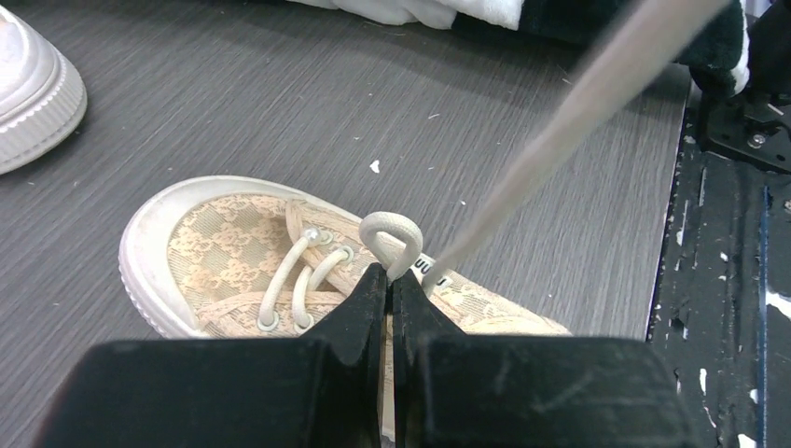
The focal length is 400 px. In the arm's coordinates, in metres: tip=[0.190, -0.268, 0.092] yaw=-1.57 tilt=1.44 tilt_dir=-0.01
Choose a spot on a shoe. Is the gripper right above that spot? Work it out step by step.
Shoe: pixel (42, 88)
Spot straight below the gripper: (388, 274)
Gap right in the image ≈ -0.198 m
Gap up in the image ≈ 0.123 m
Image right, in the arm's axes = (cos(yaw), sin(yaw)) = (cos(-1.57), sin(-1.57)) = (0.001, -1.000)
Image up, in the arm's axes = (-sin(yaw), cos(yaw)) = (1.000, 0.001)
Move = gap right × image right + gap up × image up = -0.198 × (0.001, -1.000) + 0.123 × (1.000, 0.001) = (0.123, 0.198) m
Goal = tip + move = (0.190, -0.268) + (0.123, 0.198) = (0.313, -0.070) m
Length of the move = √(0.123² + 0.198²) = 0.233 m
Lined up (within 0.02 m)? 0.233 ≥ 0.02, so no
